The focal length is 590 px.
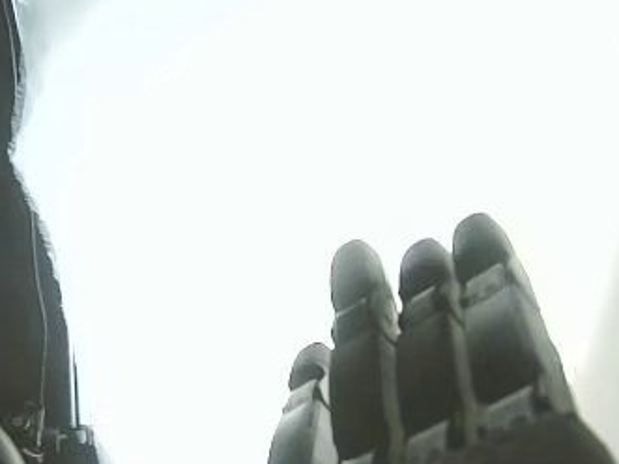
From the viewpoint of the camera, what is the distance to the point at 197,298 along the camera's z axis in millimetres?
465

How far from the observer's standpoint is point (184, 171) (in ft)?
1.402

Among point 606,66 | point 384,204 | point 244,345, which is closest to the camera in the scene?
point 606,66

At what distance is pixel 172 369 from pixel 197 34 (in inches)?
11.07

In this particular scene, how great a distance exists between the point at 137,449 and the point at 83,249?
23.0 cm

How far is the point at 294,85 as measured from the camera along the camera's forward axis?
0.358 metres

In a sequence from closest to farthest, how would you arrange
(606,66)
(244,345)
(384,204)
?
1. (606,66)
2. (384,204)
3. (244,345)

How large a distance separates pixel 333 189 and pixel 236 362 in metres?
0.183

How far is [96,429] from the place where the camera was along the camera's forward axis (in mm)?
623

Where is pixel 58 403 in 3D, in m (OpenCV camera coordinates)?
(-0.252, 0.171, 0.568)

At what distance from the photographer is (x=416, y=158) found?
32.4 cm

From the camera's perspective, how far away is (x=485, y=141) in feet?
0.974

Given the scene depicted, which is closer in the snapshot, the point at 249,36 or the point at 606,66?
the point at 606,66

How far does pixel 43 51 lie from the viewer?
0.460 metres

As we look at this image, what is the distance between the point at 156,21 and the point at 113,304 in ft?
0.804

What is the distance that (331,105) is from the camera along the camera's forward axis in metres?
0.347

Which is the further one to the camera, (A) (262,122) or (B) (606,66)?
(A) (262,122)

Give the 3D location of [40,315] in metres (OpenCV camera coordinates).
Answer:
(-0.257, 0.079, 0.550)

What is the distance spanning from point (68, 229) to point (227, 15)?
24.5 cm

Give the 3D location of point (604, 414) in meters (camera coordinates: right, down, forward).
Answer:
(0.140, 0.086, 0.269)

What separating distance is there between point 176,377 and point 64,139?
0.719ft

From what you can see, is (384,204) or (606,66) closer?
(606,66)

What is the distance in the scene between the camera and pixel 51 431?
56.4 cm
